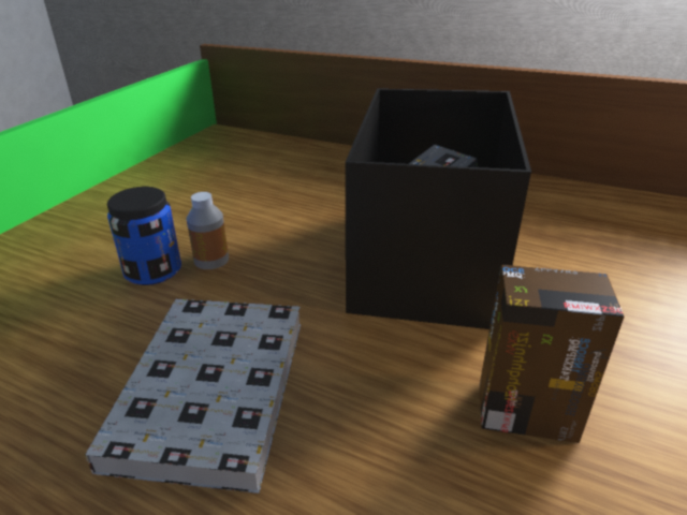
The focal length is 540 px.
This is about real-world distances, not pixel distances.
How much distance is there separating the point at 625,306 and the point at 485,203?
0.285 meters

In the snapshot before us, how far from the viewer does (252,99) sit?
4.335ft

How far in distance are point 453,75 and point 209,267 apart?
0.627 meters

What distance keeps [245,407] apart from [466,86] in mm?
805

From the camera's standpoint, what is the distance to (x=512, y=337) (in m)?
0.504

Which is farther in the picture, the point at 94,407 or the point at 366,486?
the point at 94,407

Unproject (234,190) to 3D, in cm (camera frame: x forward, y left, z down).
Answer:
(106.2, 21.8, -13.4)

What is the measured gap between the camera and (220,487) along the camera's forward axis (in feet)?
1.674

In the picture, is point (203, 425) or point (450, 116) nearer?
point (203, 425)

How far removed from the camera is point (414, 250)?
0.664 meters

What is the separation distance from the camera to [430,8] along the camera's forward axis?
2.686 meters

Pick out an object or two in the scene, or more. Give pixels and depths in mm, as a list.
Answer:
- book (202, 398): 566 mm
- bottle (206, 233): 792 mm
- box (546, 351): 506 mm
- jar (144, 235): 741 mm

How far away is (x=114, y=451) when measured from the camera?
50.8 centimetres

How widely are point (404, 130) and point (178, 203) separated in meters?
0.447

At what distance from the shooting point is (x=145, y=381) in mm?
586

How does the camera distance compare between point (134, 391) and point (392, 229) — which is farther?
point (392, 229)

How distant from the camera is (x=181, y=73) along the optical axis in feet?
4.097

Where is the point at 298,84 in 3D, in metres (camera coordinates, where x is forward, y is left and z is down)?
(1.246, 0.105, -0.402)
